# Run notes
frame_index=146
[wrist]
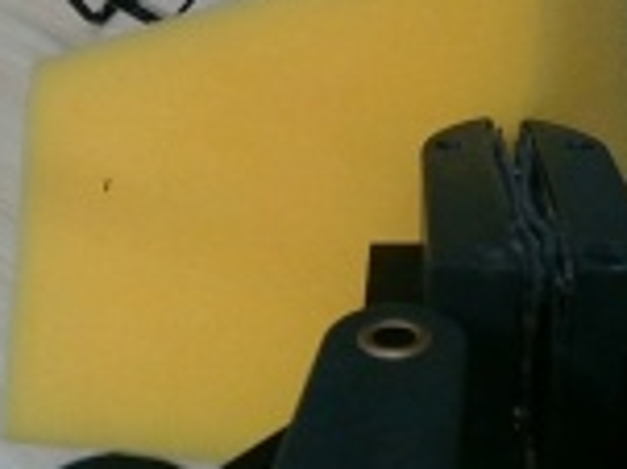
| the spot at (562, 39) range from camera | 12.5 centimetres. |
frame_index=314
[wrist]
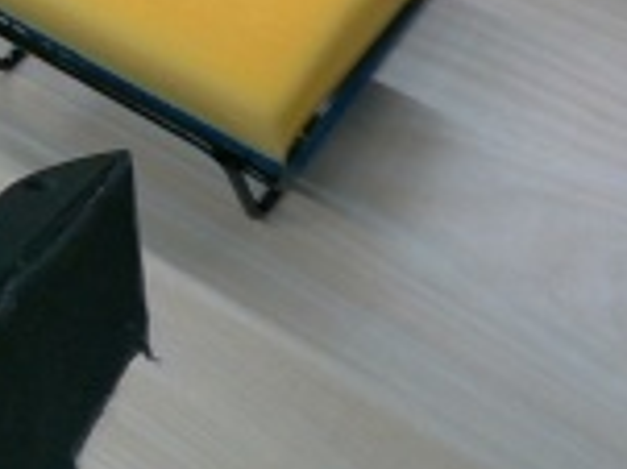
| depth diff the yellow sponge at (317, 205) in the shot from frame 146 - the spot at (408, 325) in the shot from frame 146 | 6.9 centimetres. |
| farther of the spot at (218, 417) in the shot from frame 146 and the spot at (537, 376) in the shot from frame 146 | The spot at (218, 417) in the shot from frame 146. |
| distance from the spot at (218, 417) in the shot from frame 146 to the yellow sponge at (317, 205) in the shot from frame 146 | 4.0 centimetres. |
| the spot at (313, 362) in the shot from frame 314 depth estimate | 25.3 centimetres. |
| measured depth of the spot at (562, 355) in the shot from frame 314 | 24.2 centimetres. |
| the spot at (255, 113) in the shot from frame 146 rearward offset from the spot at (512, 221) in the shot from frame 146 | 7.7 centimetres. |
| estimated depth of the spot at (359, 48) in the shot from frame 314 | 22.9 centimetres. |
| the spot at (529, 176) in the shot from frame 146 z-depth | 9.7 centimetres. |
